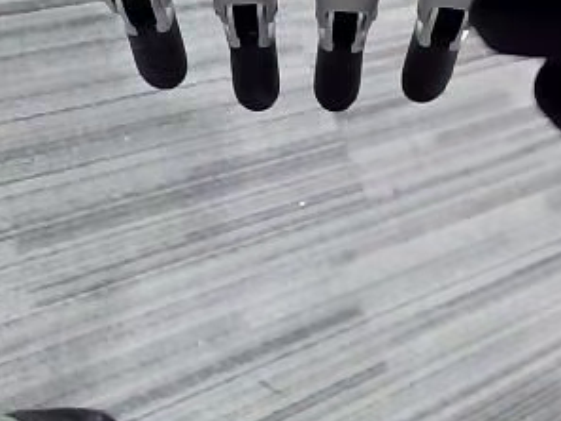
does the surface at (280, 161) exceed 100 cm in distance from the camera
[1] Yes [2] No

2

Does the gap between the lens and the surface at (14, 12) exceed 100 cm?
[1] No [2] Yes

1

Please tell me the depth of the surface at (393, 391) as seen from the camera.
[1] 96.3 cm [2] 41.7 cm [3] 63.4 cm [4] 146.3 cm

3

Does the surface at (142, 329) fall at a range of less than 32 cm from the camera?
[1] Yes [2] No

2

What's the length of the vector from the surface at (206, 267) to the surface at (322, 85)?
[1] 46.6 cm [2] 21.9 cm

1

